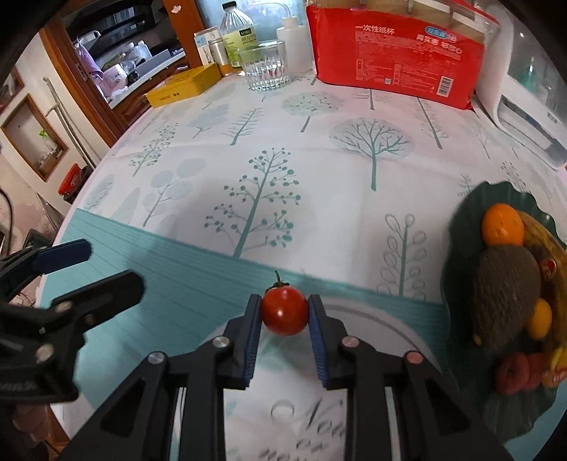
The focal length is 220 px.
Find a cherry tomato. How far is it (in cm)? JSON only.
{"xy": [284, 311], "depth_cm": 10.6}
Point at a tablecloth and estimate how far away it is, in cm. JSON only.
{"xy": [269, 149], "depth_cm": 22.0}
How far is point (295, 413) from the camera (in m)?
0.11
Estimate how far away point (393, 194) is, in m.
0.17
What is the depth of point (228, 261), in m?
0.17
